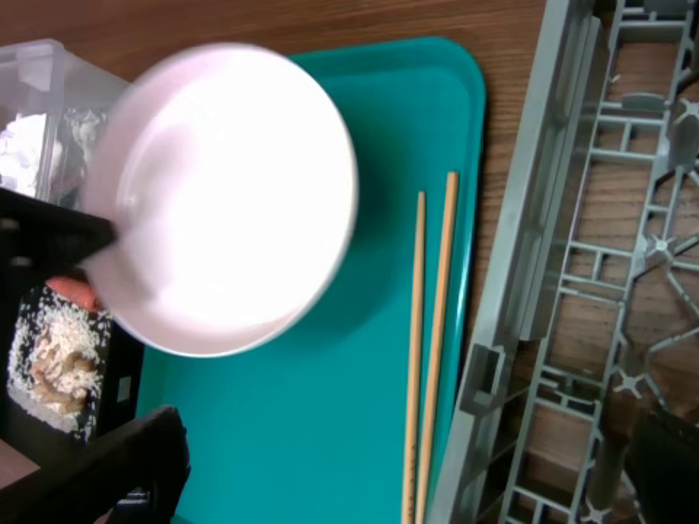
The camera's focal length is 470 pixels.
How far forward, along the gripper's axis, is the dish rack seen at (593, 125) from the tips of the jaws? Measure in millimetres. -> 195
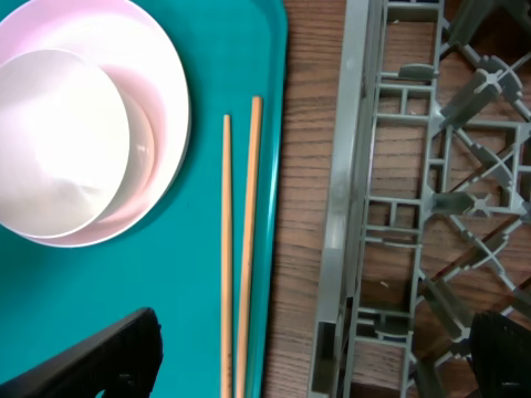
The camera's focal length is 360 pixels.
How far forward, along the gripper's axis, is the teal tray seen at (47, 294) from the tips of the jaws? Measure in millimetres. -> 146
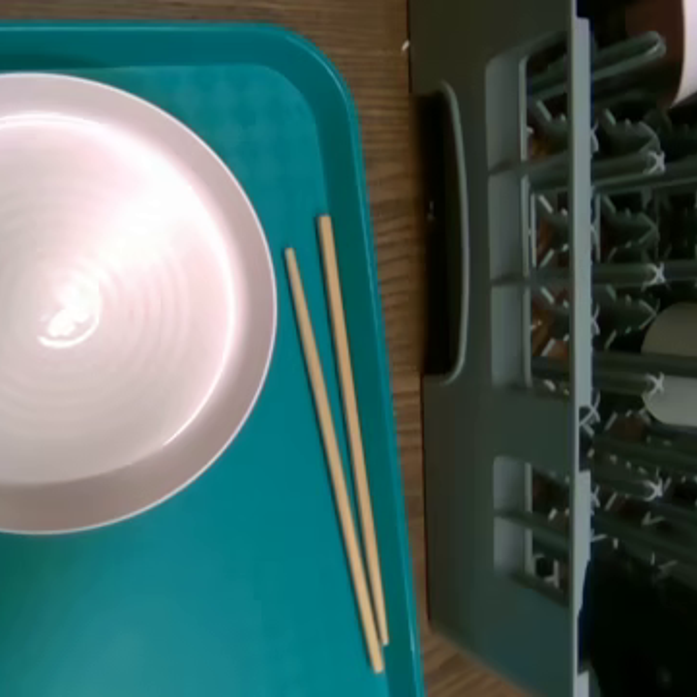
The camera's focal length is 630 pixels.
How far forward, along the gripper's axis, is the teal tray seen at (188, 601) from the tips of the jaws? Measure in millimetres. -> 150
